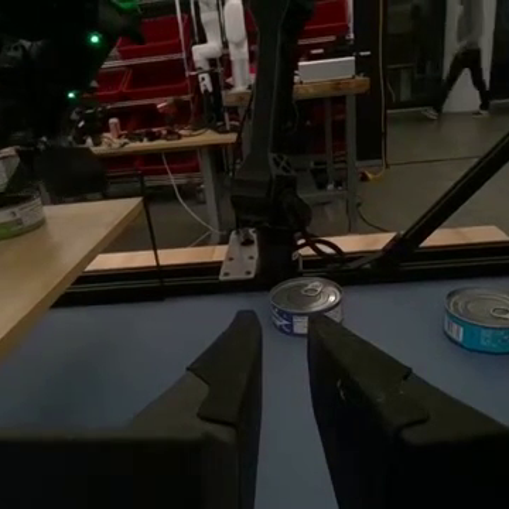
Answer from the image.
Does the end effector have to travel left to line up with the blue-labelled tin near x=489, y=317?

no

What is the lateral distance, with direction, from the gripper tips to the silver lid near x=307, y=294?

right 2.3 in

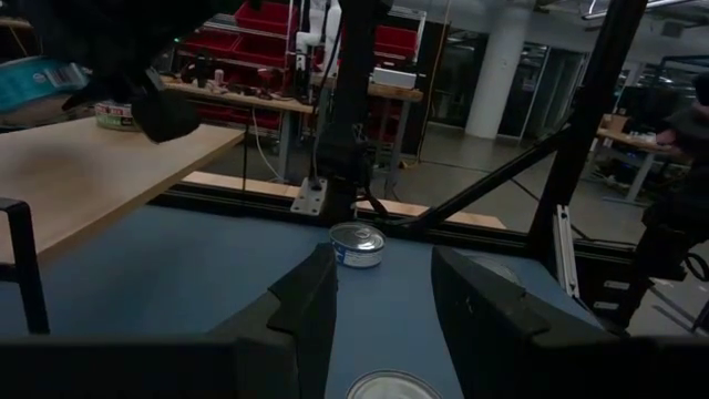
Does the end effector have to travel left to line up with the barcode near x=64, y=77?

yes

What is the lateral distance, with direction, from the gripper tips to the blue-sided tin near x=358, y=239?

left 0.4 in

